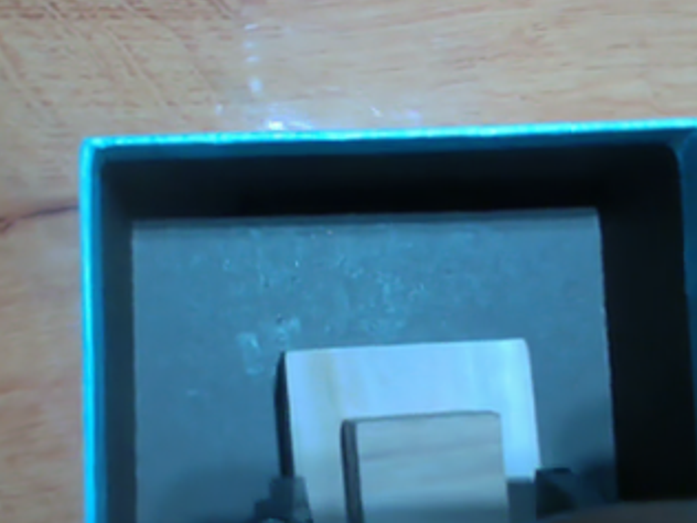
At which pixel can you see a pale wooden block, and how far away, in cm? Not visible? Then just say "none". (x=406, y=451), 23.3 centimeters
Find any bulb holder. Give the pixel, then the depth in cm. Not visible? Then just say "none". none
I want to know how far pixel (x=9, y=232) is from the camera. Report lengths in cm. about 29.8 centimeters
